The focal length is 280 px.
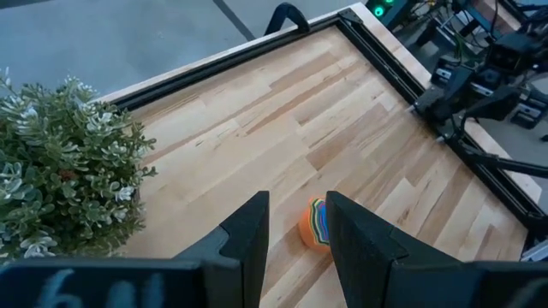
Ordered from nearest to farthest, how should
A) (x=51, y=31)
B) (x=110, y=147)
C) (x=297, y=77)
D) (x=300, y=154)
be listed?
(x=110, y=147) → (x=300, y=154) → (x=297, y=77) → (x=51, y=31)

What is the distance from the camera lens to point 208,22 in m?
1.761

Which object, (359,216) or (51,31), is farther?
(51,31)

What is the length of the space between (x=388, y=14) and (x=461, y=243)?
5.966ft

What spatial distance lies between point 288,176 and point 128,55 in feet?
4.509

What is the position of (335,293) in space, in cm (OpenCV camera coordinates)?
(9.7, 22.5, 45.0)

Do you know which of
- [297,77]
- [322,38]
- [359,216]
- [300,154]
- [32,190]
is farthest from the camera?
[322,38]

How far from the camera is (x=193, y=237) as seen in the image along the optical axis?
411 millimetres

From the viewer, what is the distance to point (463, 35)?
2389mm

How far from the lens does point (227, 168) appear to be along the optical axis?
0.477 meters

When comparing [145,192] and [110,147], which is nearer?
[110,147]

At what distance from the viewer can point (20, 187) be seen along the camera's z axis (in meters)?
0.188

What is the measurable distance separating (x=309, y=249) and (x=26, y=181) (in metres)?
0.385

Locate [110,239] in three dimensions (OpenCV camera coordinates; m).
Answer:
(-0.148, 0.074, 0.246)

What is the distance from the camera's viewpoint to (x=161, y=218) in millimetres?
406

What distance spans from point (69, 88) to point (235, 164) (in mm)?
274

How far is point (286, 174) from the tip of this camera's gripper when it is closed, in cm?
40.4

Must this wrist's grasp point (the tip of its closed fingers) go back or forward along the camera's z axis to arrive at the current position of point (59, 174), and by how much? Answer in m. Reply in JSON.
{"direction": "forward", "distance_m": 0.103}

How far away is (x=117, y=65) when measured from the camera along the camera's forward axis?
4.640ft

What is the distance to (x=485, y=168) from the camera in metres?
0.705

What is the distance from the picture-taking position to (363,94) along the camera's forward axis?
68.8cm

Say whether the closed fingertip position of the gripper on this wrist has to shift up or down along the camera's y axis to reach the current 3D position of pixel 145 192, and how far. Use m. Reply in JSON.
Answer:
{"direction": "down", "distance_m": 0.036}

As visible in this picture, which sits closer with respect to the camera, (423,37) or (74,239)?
(74,239)

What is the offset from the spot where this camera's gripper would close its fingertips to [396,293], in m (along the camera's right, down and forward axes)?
(0.015, 0.010, -0.052)

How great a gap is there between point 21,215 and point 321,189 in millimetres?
428

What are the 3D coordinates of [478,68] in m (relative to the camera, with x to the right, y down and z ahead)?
(0.352, -0.153, 0.476)

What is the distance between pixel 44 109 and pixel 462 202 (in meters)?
0.772
